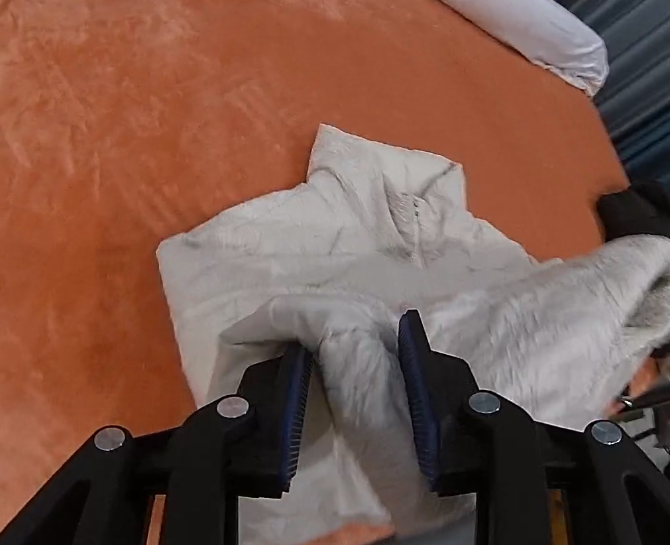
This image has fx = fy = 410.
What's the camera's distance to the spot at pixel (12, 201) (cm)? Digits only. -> 28.8
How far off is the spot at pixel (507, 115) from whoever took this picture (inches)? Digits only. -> 32.3
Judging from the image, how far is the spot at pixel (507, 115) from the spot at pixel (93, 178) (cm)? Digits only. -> 82.5
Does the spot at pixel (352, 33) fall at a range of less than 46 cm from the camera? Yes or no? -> no
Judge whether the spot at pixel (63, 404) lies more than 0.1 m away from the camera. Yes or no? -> yes
